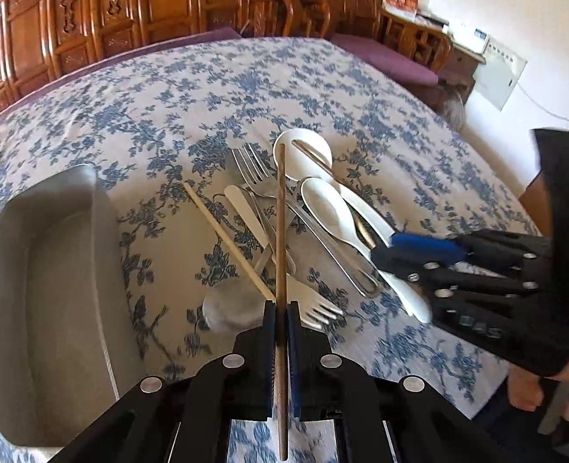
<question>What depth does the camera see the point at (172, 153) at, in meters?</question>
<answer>Around 0.27 m.</answer>
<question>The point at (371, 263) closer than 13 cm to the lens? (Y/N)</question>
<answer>N</answer>
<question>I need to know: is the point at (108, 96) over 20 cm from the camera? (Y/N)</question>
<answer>Y</answer>
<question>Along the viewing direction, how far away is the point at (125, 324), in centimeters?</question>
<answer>Close to 14 cm.</answer>
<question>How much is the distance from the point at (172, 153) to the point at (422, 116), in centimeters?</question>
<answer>I'd say 42 cm.</answer>
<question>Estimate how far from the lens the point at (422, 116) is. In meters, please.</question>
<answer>Around 0.40 m.</answer>
